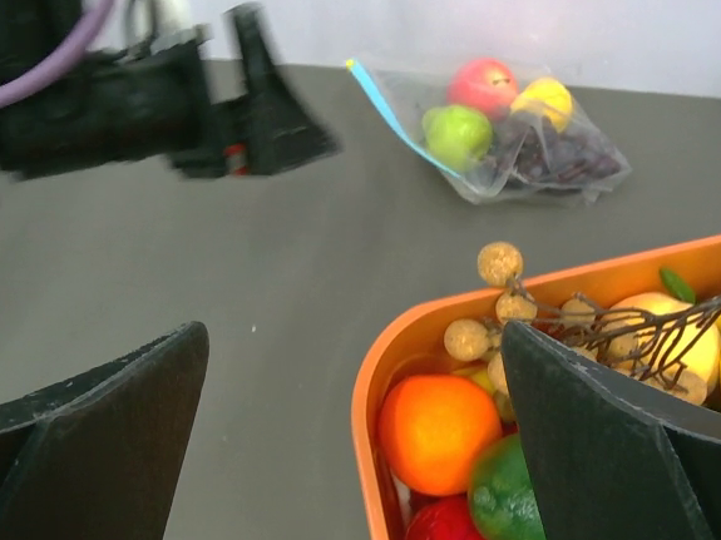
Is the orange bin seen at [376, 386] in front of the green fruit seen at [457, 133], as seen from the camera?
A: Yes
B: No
A
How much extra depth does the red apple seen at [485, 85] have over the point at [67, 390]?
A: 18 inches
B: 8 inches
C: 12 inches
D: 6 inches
A
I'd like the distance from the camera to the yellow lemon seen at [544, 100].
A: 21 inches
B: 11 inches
A
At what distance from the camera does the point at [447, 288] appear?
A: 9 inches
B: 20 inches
B
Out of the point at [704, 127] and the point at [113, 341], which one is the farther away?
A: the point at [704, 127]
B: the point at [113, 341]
A
